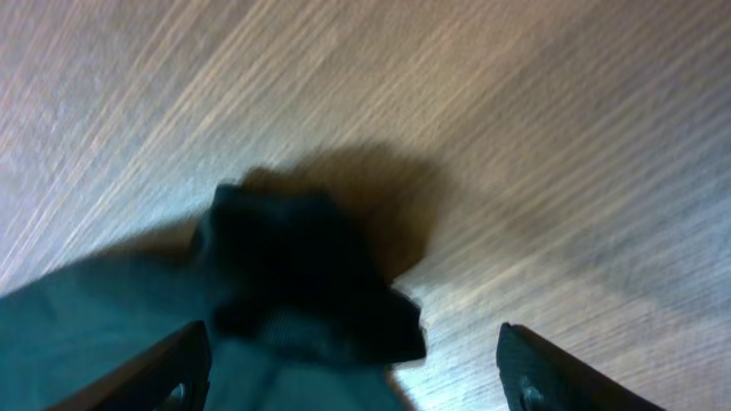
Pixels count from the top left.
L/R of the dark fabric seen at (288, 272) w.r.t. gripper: left
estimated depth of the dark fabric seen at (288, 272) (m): 0.141
